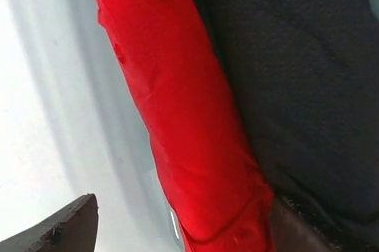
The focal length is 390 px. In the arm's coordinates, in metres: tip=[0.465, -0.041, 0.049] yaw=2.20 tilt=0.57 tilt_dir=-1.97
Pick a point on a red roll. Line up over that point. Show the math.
Red roll: pixel (182, 136)
Spot straight below the gripper: (183, 202)
Gap right in the picture ≈ 0.003 m
Gap up in the picture ≈ 0.031 m
Picture right, in the arm's axes = (cos(yaw), sin(yaw)) = (cos(2.20), sin(2.20)) = (-0.589, 0.808)
Picture up, in the arm's axes = (-sin(yaw), cos(yaw)) = (-0.808, -0.589)
Move = gap right × picture right + gap up × picture up = 0.003 × (-0.589, 0.808) + 0.031 × (-0.808, -0.589) = (-0.027, -0.016) m
Goal = tip + move = (0.465, -0.041) + (-0.027, -0.016) = (0.438, -0.057) m
Distance to move = √((-0.027)² + (-0.016)²) = 0.031 m
Lined up already (within 0.02 m)? 0.031 ≥ 0.02, so no
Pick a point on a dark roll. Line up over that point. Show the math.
Dark roll: pixel (292, 66)
Spot straight below the gripper: (183, 202)
Gap right in the picture ≈ 0.036 m
Gap up in the picture ≈ 0.054 m
Picture right, in the arm's axes = (cos(yaw), sin(yaw)) = (cos(2.20), sin(2.20)) = (-0.589, 0.808)
Picture up, in the arm's axes = (-sin(yaw), cos(yaw)) = (-0.808, -0.589)
Move = gap right × picture right + gap up × picture up = 0.036 × (-0.589, 0.808) + 0.054 × (-0.808, -0.589) = (-0.065, -0.003) m
Goal = tip + move = (0.465, -0.041) + (-0.065, -0.003) = (0.400, -0.044) m
Distance to move = √((-0.065)² + (-0.003)²) = 0.065 m
Lined up already (within 0.02 m)? 0.065 ≥ 0.02, so no
